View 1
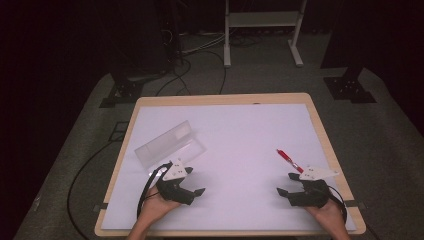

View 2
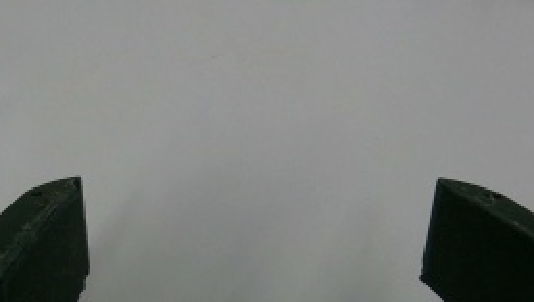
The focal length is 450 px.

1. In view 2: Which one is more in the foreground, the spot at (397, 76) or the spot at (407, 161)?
the spot at (407, 161)
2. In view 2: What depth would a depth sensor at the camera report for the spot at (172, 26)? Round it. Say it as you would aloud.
nine inches
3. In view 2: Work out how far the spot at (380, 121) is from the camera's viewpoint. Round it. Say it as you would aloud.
eight inches
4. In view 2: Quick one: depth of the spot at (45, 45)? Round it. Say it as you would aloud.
eight inches
